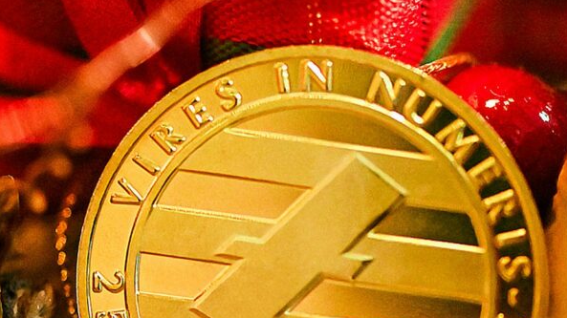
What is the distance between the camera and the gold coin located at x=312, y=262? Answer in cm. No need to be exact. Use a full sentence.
From where the picture was taken, the gold coin located at x=312, y=262 is about 11 cm away.

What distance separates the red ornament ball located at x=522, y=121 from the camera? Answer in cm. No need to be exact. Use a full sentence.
From the lens, the red ornament ball located at x=522, y=121 is about 11 cm away.

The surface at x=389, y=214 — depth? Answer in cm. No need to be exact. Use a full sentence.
The camera sees the surface at x=389, y=214 at a depth of 11 cm.

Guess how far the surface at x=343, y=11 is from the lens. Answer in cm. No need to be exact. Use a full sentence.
The depth at the surface at x=343, y=11 is 11 cm.

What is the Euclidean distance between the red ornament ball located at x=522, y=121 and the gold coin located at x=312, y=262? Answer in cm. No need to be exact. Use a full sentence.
The gold coin located at x=312, y=262 lies at a distance from the red ornament ball located at x=522, y=121 of about 2 cm.

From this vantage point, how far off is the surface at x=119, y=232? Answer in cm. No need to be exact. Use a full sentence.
From the viewpoint of this photo, the surface at x=119, y=232 is 11 cm away.

